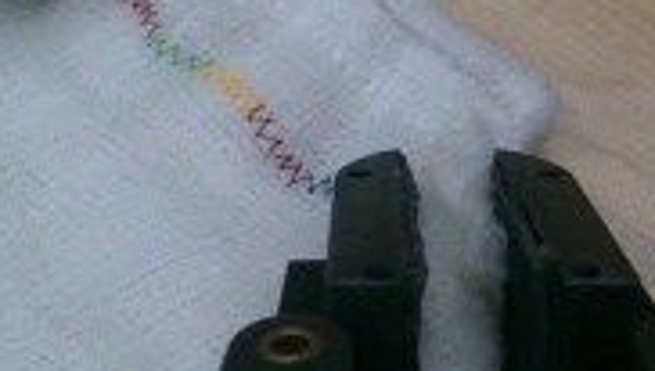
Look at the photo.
Please report the distance between the lens and the spot at pixel (509,73). Give it in cm.
Answer: 10.2 cm
how far away is the spot at pixel (574,55) from the camera in this shot
Give it in cm.
Answer: 12.4 cm
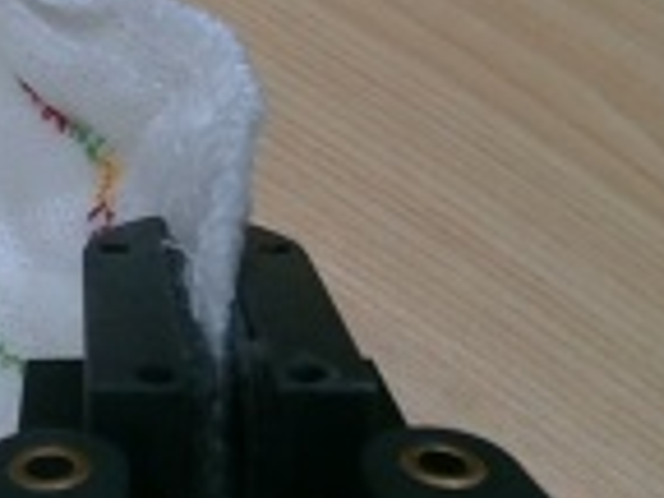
Please report the distance between the lens and the spot at pixel (440,297). Give it in cm.
Answer: 19.1 cm
how far away is the spot at pixel (168,357) from the camera in this shot
Give it in cm.
Answer: 8.0 cm
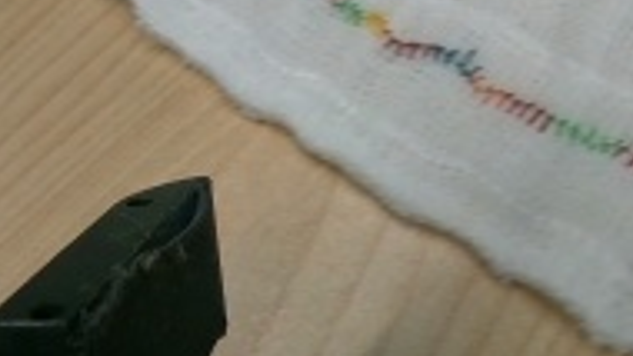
Please report the distance between the lens and the spot at pixel (4,21). Give it in cm.
Answer: 18.3 cm
how far away is the spot at pixel (291,104) from the camera in this shot
Give it in cm.
Answer: 15.3 cm
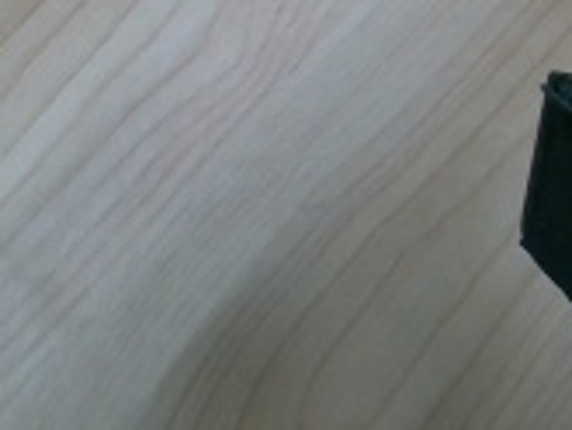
Please report the distance between the lens and the spot at pixel (91,123). Give it in cm.
Answer: 14.7 cm
how far away is the spot at pixel (435,313) from the camera in this shot
Give it in cm.
Answer: 12.8 cm
